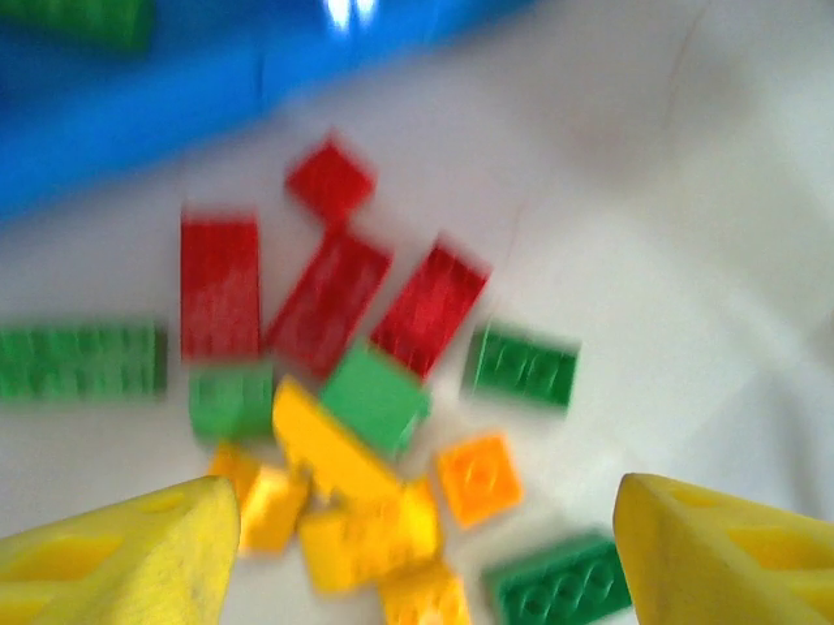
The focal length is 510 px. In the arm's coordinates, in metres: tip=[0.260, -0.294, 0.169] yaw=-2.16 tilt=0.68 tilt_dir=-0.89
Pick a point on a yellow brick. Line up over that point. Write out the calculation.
Yellow brick: at (319, 445)
Going straight down, the gripper lands at: (357, 455)
Offset right in the picture ≈ -0.015 m
Offset up in the picture ≈ 0.004 m
Picture right, in the arm's axes = (cos(yaw), sin(yaw)) = (cos(-2.16), sin(-2.16)) = (-0.556, -0.831)
Picture up, in the arm's axes = (-sin(yaw), cos(yaw)) = (0.831, -0.556)
Move = offset right * picture right + offset up * picture up = -0.015 * (-0.556, -0.831) + 0.004 * (0.831, -0.556) = (0.012, 0.010) m
New position = tip + move = (0.260, -0.294) + (0.012, 0.010) = (0.272, -0.284) m
Distance to move = sqrt(0.012^2 + 0.010^2) = 0.016 m
Lined up to begin with (within 0.02 m)? 0.016 < 0.02, so yes
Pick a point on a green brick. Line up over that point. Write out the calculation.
Green brick: at (369, 393)
Going straight down, the gripper lands at: (357, 455)
Offset right in the picture ≈ 0.004 m
Offset up in the picture ≈ 0.024 m
Picture right, in the arm's axes = (cos(yaw), sin(yaw)) = (cos(-2.16), sin(-2.16)) = (-0.556, -0.831)
Picture up, in the arm's axes = (-sin(yaw), cos(yaw)) = (0.831, -0.556)
Move = offset right * picture right + offset up * picture up = 0.004 * (-0.556, -0.831) + 0.024 * (0.831, -0.556) = (0.018, -0.017) m
New position = tip + move = (0.260, -0.294) + (0.018, -0.017) = (0.278, -0.311) m
Distance to move = sqrt(0.018^2 + (-0.017)^2) = 0.025 m
Lined up to begin with (within 0.02 m)? 0.025 >= 0.02, so no
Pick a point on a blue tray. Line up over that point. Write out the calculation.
Blue tray: at (87, 113)
Going straight down, the gripper lands at: (357, 455)
Offset right in the picture ≈ -0.101 m
Offset up in the picture ≈ 0.120 m
Picture right, in the arm's axes = (cos(yaw), sin(yaw)) = (cos(-2.16), sin(-2.16)) = (-0.556, -0.831)
Picture up, in the arm's axes = (-sin(yaw), cos(yaw)) = (0.831, -0.556)
Move = offset right * picture right + offset up * picture up = -0.101 * (-0.556, -0.831) + 0.120 * (0.831, -0.556) = (0.156, 0.017) m
New position = tip + move = (0.260, -0.294) + (0.156, 0.017) = (0.416, -0.277) m
Distance to move = sqrt(0.156^2 + 0.017^2) = 0.157 m
Lined up to begin with (within 0.02 m)? 0.157 >= 0.02, so no
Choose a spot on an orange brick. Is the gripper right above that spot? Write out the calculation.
Orange brick: at (482, 487)
Going straight down, the gripper lands at: (357, 455)
Offset right in the picture ≈ 0.056 m
Offset up in the picture ≈ -0.015 m
Picture right, in the arm's axes = (cos(yaw), sin(yaw)) = (cos(-2.16), sin(-2.16)) = (-0.556, -0.831)
Picture up, in the arm's axes = (-sin(yaw), cos(yaw)) = (0.831, -0.556)
Move = offset right * picture right + offset up * picture up = 0.056 * (-0.556, -0.831) + (-0.015) * (0.831, -0.556) = (-0.044, -0.038) m
New position = tip + move = (0.260, -0.294) + (-0.044, -0.038) = (0.216, -0.332) m
Distance to move = sqrt((-0.044)^2 + (-0.038)^2) = 0.058 m
Lined up (within 0.02 m)? 0.058 >= 0.02, so no
